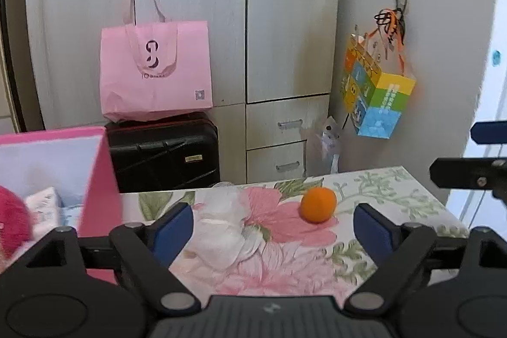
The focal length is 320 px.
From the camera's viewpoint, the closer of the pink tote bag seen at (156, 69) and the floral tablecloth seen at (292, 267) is the floral tablecloth.
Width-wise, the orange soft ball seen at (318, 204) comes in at 4.3cm.
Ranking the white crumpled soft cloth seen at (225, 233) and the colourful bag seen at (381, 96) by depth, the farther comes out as the colourful bag.
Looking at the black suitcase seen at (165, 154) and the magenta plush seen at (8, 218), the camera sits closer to the magenta plush.
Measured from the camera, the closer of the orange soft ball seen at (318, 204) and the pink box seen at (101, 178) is the pink box.
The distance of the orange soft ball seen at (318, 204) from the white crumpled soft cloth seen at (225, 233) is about 11.6cm.
